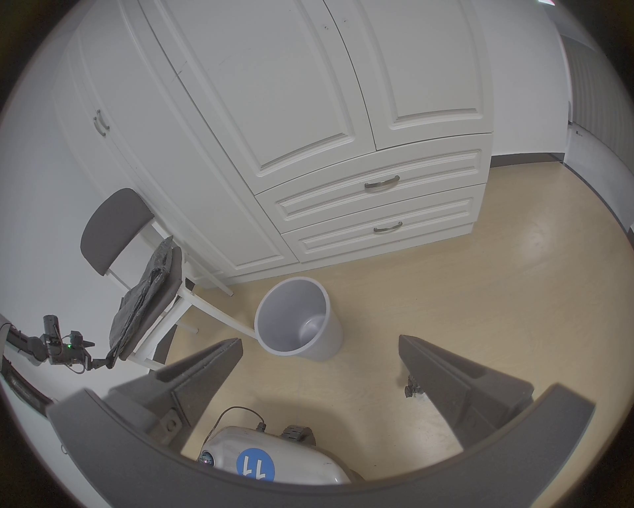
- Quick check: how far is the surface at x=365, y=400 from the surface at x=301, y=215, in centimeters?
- 63.6 cm
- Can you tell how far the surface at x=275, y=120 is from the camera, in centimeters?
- 35.9 cm
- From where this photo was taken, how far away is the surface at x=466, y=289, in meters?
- 0.487 m
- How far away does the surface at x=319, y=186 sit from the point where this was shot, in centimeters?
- 50.2 cm
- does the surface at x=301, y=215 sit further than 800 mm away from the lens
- No
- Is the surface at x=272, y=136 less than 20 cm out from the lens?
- No
